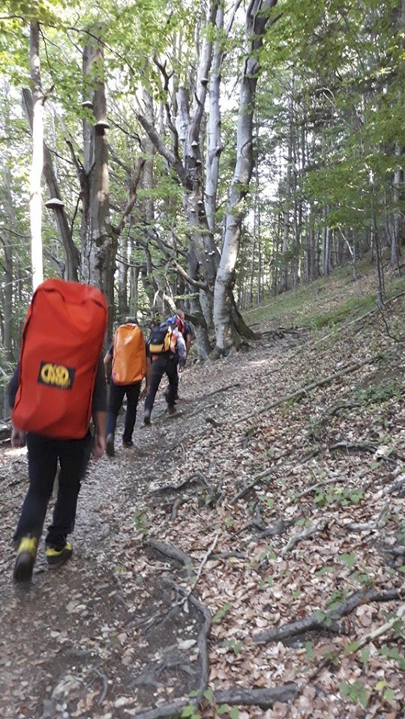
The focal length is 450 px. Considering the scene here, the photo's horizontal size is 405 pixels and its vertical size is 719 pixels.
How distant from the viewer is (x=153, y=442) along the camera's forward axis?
750 cm

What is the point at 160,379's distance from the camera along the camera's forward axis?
334 inches

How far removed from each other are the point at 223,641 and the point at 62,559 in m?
1.59

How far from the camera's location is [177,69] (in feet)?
32.2

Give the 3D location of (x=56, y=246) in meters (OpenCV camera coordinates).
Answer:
(-6.39, -4.98, 19.88)

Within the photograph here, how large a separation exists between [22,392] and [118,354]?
3482 millimetres

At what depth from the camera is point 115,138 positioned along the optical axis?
67.3 ft

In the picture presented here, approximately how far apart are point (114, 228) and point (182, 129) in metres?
8.54

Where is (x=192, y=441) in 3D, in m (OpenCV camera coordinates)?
(-0.15, 1.25, 6.90)

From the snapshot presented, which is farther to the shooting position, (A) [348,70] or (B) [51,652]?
(A) [348,70]

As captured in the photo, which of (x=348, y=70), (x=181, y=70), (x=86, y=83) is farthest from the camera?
(x=348, y=70)

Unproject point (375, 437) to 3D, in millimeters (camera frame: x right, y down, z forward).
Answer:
(1852, 839, 4859)

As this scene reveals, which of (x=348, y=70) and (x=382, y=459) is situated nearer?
(x=382, y=459)

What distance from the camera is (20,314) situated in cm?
2466

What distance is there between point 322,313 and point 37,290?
52.0 ft

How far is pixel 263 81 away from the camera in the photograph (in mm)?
19641

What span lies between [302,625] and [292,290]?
2991cm

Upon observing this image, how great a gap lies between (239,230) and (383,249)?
60.6ft

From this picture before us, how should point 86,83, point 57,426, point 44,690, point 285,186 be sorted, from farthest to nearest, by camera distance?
point 285,186 → point 86,83 → point 57,426 → point 44,690

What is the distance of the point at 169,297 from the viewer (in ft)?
48.9

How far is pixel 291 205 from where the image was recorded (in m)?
28.4

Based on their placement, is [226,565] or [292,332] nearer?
[226,565]

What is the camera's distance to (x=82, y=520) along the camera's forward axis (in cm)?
471
